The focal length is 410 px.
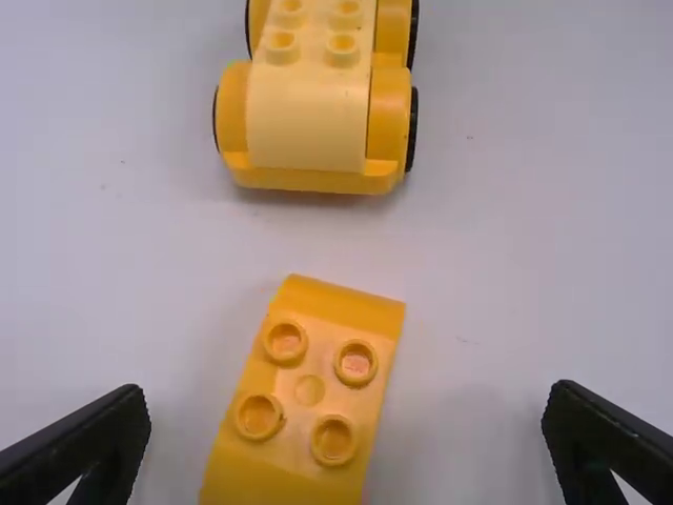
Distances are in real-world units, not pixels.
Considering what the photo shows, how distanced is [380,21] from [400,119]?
0.037m

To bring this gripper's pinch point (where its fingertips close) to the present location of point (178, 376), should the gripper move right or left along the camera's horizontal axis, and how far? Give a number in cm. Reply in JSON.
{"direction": "left", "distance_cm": 4.6}

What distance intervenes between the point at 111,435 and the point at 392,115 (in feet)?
0.327

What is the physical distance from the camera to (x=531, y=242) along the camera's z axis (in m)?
0.129

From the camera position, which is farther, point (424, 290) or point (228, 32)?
point (228, 32)

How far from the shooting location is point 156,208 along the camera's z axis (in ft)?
0.445

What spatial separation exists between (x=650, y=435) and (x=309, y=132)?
0.316ft

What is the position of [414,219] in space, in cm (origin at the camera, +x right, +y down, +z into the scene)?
(2.2, -1.2, 13.3)

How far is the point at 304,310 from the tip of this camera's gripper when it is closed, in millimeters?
24

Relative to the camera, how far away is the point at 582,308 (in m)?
0.118

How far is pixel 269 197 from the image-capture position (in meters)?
0.137

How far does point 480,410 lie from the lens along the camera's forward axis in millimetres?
105

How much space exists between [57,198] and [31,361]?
0.184ft

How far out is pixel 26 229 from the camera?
0.132 meters

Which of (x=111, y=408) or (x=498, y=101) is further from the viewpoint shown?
(x=498, y=101)

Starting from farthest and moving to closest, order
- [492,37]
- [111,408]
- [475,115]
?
[492,37] → [475,115] → [111,408]

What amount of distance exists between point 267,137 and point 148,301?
0.194 feet

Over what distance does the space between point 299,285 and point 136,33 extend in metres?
0.155

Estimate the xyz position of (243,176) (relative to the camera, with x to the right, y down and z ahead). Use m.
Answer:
(-0.030, -0.024, 0.121)

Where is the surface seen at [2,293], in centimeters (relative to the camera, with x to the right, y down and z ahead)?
(-10.3, 1.1, 12.2)

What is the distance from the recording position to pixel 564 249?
0.418 feet

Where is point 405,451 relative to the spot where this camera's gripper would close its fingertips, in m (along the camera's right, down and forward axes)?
(0.014, 0.014, 0.006)

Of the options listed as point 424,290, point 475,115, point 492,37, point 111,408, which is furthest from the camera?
point 492,37

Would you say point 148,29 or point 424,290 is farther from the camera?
point 148,29

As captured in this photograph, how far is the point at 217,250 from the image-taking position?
0.420 ft

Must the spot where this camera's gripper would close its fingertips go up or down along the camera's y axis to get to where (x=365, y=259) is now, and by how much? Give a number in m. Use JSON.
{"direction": "up", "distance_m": 0.034}

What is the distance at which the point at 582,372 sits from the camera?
0.110 meters
